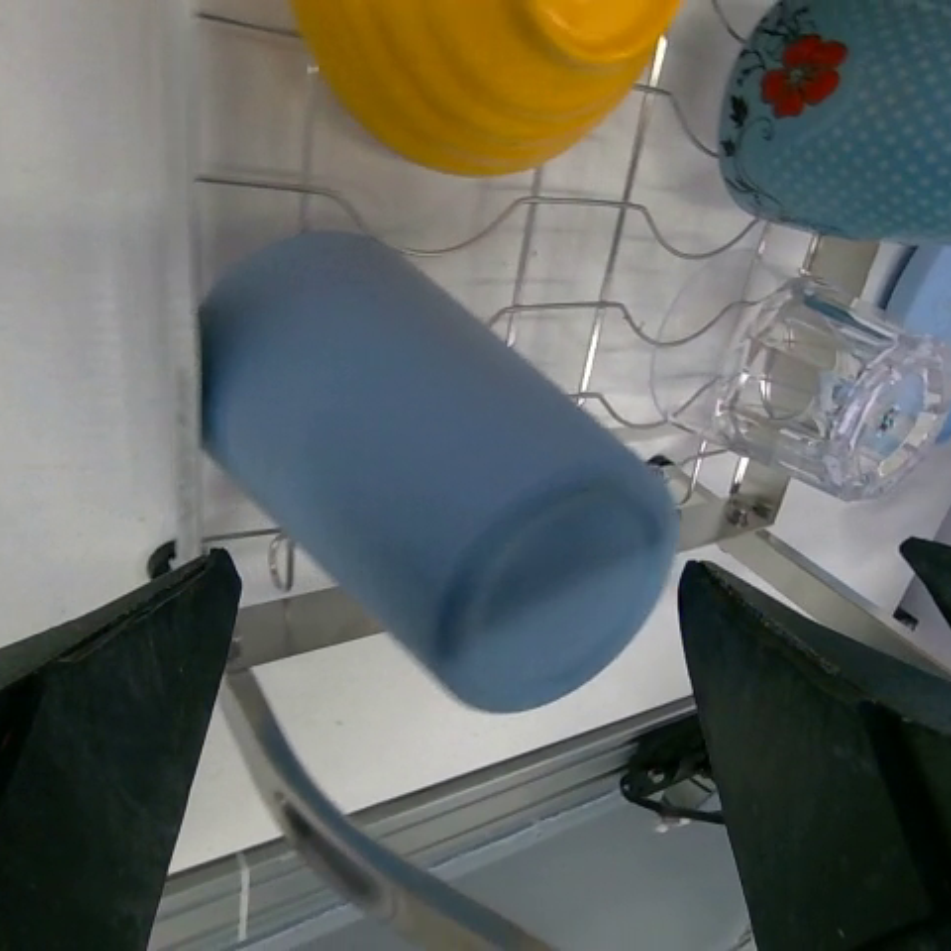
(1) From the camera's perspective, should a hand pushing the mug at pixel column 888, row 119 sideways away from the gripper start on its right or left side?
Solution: left
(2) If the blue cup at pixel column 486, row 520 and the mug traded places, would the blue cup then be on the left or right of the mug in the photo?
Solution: right
